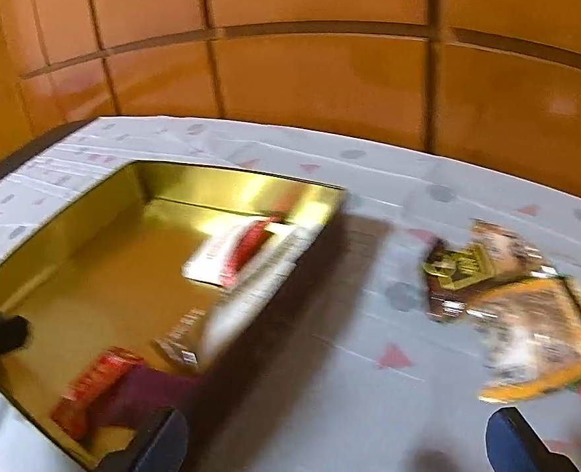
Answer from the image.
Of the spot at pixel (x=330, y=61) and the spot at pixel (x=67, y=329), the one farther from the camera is the spot at pixel (x=330, y=61).
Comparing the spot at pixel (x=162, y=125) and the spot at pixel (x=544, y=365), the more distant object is the spot at pixel (x=162, y=125).
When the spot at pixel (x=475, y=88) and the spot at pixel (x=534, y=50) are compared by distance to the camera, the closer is the spot at pixel (x=534, y=50).
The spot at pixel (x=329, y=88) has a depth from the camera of 565 mm.
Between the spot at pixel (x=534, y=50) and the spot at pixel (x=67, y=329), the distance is 552 mm.
